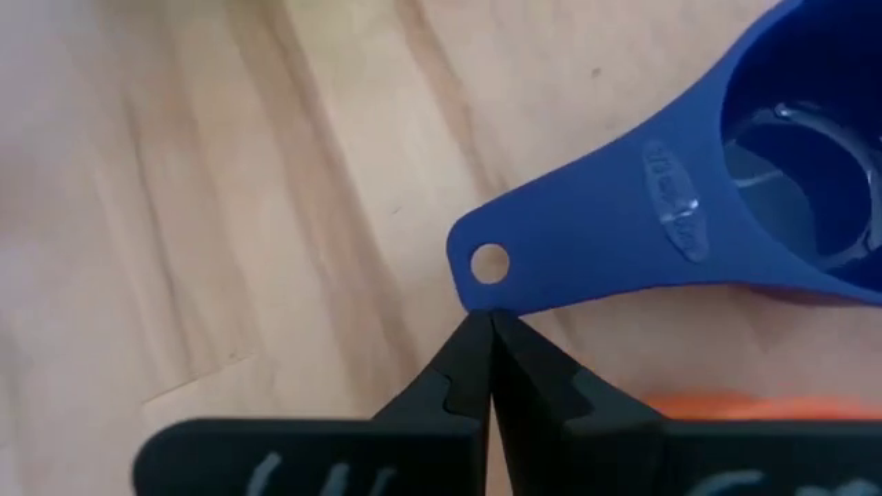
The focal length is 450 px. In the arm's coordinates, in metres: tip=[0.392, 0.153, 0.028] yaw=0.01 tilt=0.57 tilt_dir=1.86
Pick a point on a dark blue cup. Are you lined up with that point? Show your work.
Dark blue cup: at (717, 207)
Going straight down, the gripper lands at: (495, 327)
Gap right in the image ≈ 0.045 m
Gap up in the image ≈ 0.021 m
Image right, in the arm's axes = (cos(yaw), sin(yaw)) = (cos(0.01), sin(0.01)) = (1.000, 0.010)
Image up, in the arm's axes = (-sin(yaw), cos(yaw)) = (-0.010, 1.000)
Move = gap right · image right + gap up · image up = 0.045 · (1.000, 0.010) + 0.021 · (-0.010, 1.000) = (0.045, 0.021) m
New position = tip + move = (0.392, 0.153) + (0.045, 0.021) = (0.437, 0.174) m
Distance to move = √(0.045² + 0.021²) = 0.050 m
Lined up (within 0.02 m)? 0.050 ≥ 0.02, so no
